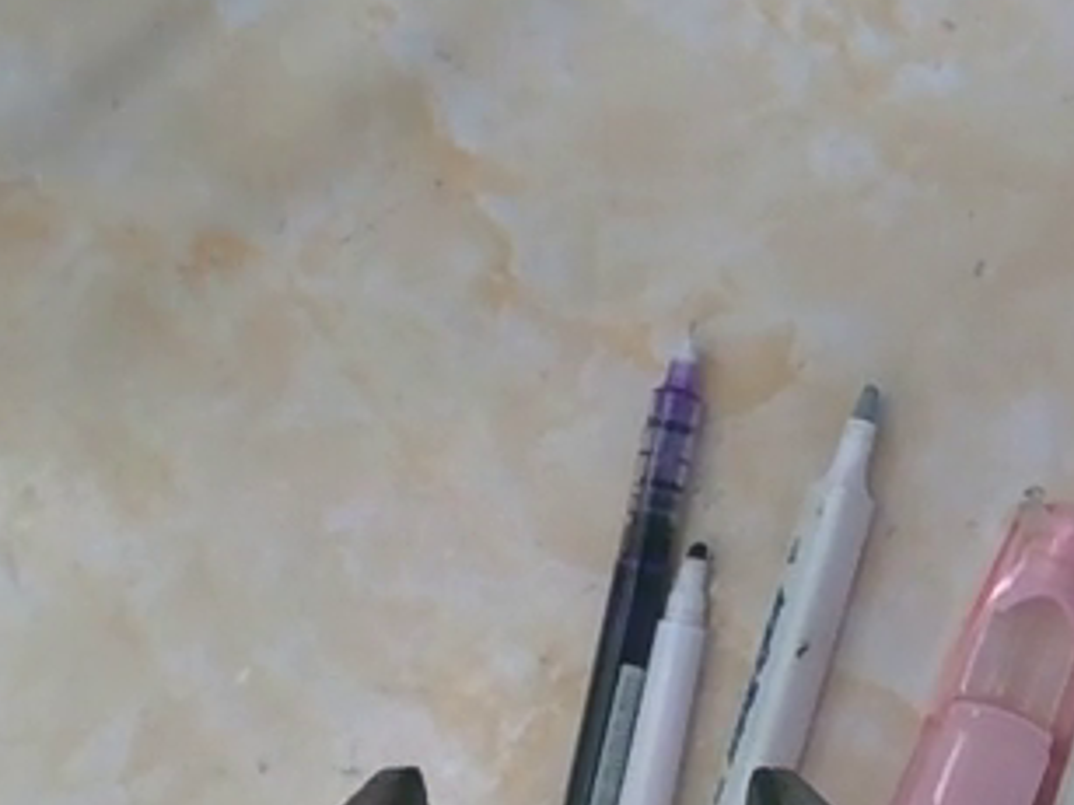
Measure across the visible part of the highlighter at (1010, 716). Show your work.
Real size ≈ 2.4 cm
Endpoints: (939, 693), (1071, 737)
Size in the image = √((1071 - 939)² + (737 - 693)²) = 139 px
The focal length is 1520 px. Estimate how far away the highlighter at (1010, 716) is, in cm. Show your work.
Depth = focal length × real size / size in the image = 1520 × 2.4 / 139 = 26.2 cm
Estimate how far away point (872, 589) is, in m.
0.28
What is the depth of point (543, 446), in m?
0.29
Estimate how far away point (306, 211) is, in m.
0.31
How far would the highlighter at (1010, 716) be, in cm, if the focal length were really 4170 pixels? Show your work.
Depth = focal length × real size / size in the image = 4170 × 2.4 / 139 = 72.0 cm
